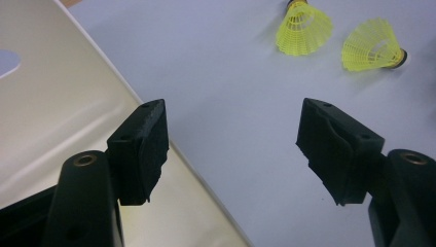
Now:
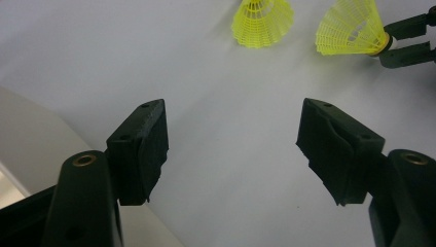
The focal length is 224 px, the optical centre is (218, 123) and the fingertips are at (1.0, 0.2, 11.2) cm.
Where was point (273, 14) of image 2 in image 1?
[312, 28]
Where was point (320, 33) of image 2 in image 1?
[344, 51]
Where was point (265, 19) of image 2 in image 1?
[304, 31]
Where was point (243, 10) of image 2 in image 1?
[286, 22]
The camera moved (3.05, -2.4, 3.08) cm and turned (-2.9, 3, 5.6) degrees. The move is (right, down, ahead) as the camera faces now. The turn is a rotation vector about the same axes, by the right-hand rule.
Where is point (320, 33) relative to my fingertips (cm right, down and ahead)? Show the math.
In image 1: (344, 51)
Lens distortion: too large to triangulate
Depth ~ 25.0 cm
Right of the camera ~ 11.5 cm
Down from the camera ~ -10.2 cm
From the fingertips = (right, down, depth) - fingertips = (11.5, -10.2, 25.0) - (1.0, 0.2, 11.2) = (10.5, -10.4, 13.8) cm
Between the fingers? no
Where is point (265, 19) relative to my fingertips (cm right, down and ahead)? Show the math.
In image 1: (304, 31)
Lens distortion: small
Without the rotation = (304, 31) rotated by (2.9, -3, -5.6) degrees = (283, 12)
Disparity in x = 283 - 265 = 18 px
Pixels from centre = 283 - 218 = 65 px
Depth = (focal length * move right - pixels from centre * move ahead) / disparity = (224 * 3.05 - 65 * 3.08) / 18 = (683.2 - 200.2) / 18 = 483 / 18 = 26.8 cm
Right of the camera ~ 5.7 cm
Down from the camera ~ -12.6 cm
From the fingertips = (right, down, depth) - fingertips = (5.7, -12.6, 26.8) - (1.0, 0.2, 11.2) = (4.7, -12.8, 15.6) cm
Between the fingers? no
